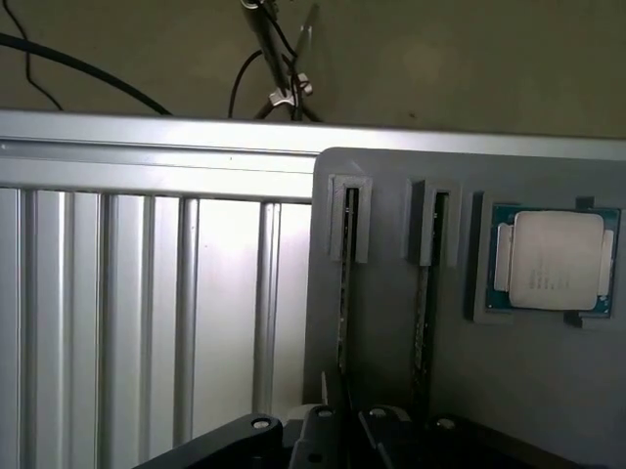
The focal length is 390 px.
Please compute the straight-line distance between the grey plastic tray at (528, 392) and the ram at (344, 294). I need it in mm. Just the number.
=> 99
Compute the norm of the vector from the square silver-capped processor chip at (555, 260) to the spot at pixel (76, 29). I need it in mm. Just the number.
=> 1272
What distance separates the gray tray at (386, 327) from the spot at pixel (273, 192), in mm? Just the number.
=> 83
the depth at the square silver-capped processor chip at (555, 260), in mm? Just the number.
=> 163
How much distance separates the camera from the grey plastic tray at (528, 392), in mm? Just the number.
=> 180
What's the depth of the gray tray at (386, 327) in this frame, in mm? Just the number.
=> 180
